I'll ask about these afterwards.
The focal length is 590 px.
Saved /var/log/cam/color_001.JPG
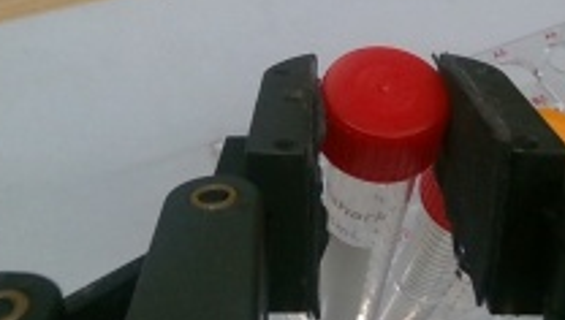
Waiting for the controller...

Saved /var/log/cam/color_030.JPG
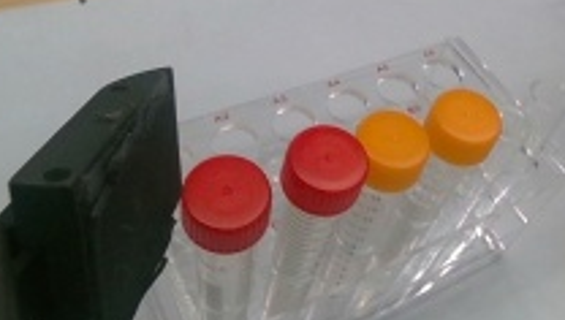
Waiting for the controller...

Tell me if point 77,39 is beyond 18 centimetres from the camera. Yes.
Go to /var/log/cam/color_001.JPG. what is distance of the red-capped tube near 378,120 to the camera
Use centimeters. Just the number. 9.7
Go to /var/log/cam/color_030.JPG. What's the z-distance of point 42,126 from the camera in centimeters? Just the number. 29.6
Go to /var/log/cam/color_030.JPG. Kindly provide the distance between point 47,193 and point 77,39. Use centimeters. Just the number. 28.9
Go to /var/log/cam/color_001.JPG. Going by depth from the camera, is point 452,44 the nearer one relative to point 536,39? No.
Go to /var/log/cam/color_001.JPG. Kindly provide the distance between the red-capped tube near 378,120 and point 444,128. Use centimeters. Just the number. 1.2
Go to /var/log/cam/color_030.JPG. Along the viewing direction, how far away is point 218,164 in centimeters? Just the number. 14.0
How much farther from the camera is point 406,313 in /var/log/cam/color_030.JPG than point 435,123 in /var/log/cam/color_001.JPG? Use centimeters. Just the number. 16.1
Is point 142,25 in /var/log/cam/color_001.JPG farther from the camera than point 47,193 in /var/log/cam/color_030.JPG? Yes.
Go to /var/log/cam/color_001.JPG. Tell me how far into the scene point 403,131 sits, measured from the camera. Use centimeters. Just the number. 9.6
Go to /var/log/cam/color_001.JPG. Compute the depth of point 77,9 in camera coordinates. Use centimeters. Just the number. 32.3
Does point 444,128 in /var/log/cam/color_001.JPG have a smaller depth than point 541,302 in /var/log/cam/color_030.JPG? Yes.
